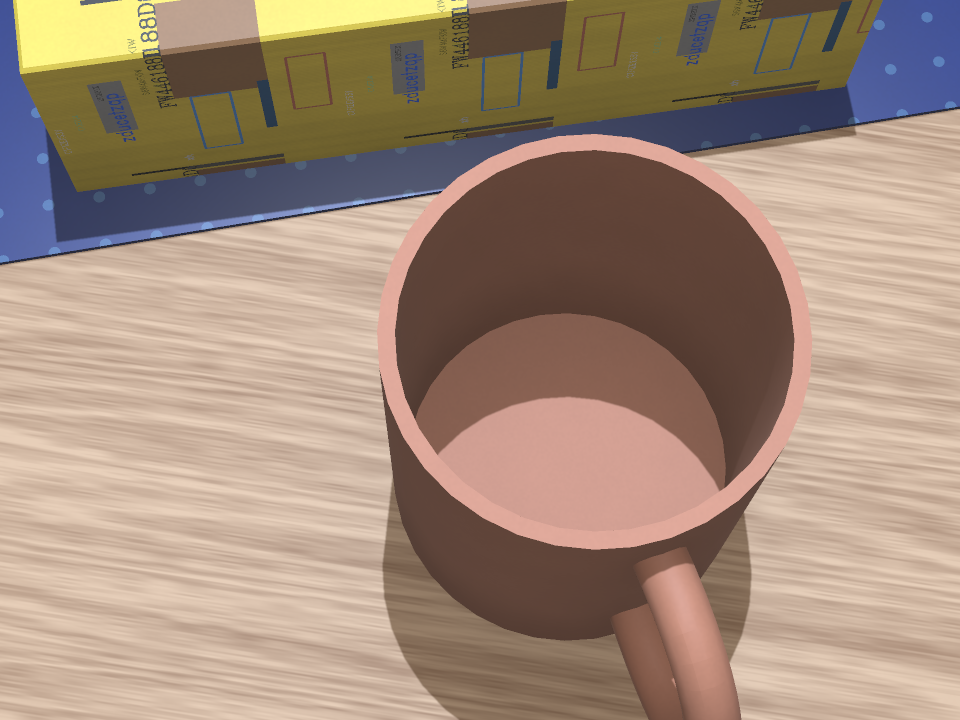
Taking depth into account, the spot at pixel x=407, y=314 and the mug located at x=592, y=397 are 3.2 inches apart.
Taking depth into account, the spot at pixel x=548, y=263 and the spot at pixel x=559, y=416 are 1.6 inches apart.
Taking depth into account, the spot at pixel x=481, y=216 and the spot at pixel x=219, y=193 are 4.0 inches apart.
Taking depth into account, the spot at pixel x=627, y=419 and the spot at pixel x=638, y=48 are 3.1 inches apart.
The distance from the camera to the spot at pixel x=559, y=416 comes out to 16.9 inches.
